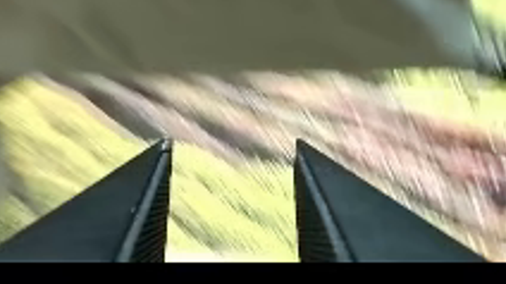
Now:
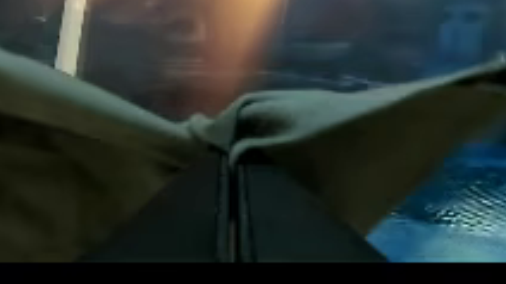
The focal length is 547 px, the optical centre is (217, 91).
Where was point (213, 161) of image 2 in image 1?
on the gripper
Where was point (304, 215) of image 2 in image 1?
on the gripper
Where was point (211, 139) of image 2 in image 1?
moved
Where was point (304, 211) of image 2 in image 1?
on the gripper
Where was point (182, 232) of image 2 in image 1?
on the gripper
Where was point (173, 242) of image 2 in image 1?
on the gripper
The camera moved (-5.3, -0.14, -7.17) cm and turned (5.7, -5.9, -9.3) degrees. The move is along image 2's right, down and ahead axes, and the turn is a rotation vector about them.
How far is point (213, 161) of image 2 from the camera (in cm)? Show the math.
Same point in image 1: it moves with the camera, so can't triangulate
Estimated depth: about 14.6 cm
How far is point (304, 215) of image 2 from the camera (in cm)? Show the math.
Same point in image 1: it moves with the camera, so can't triangulate
Estimated depth: about 11.3 cm
